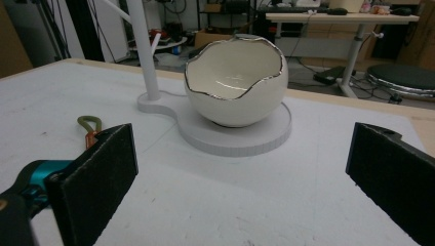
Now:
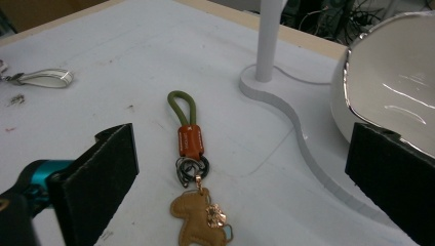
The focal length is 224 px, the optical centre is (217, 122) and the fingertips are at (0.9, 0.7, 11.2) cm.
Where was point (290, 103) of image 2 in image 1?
[171, 107]
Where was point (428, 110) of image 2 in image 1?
[245, 92]
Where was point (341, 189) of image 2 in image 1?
[207, 144]
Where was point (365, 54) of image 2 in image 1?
[200, 67]
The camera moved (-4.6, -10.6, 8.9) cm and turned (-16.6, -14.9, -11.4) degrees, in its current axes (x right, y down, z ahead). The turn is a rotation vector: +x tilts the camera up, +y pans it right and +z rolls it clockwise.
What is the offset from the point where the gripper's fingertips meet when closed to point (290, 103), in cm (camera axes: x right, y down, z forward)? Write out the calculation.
In image 1: (171, 107)
Lens distortion: small
With the camera's turn undone = (171, 107) rotated by (16.6, 14.9, 11.4) degrees = (240, 36)
Parallax in y = 36 - 103 = -67 px
Pixels from centre = 36 - 122 = -86 px
Depth = (focal length × move down - pixels from centre × move ahead) / parallax = (224 × (-10.6) - (-86) × 8.9) / (-67) = (-2374.4 - (-765.4)) / (-67) = -1609 / (-67) = 24.0 cm
Right of the camera = (x - centre x) × depth / focal length = (290 - 217) × 24.0 / 224 = 7.8 cm
Down from the camera = (y - centre y) × depth / focal length = (103 - 122) × 24.0 / 224 = -2.0 cm
From the fingertips = (right, down, depth) - fingertips = (7.8, -2.0, 24.0) - (0.9, 0.7, 11.2) = (6.9, -2.7, 12.8) cm
Between the fingers? no
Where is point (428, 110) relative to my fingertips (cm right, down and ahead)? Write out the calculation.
In image 1: (245, 92)
Lens distortion: small
With the camera's turn undone = (245, 92) rotated by (16.6, 14.9, 11.4) degrees = (327, 30)
Parallax in x = 327 - 428 = -101 px
Pixels from centre = 327 - 217 = 110 px
Depth = (focal length × move right - pixels from centre × move ahead) / parallax = (224 × (-4.6) - 110 × 8.9) / (-101) = (-1030.4 - 979) / (-101) = -2009.4 / (-101) = 19.9 cm
Right of the camera ≈ 18.9 cm
Down from the camera ≈ -1.1 cm
From the fingertips = (right, down, depth) - fingertips = (18.9, -1.1, 19.9) - (0.9, 0.7, 11.2) = (18.0, -1.8, 8.7) cm
Between the fingers? no
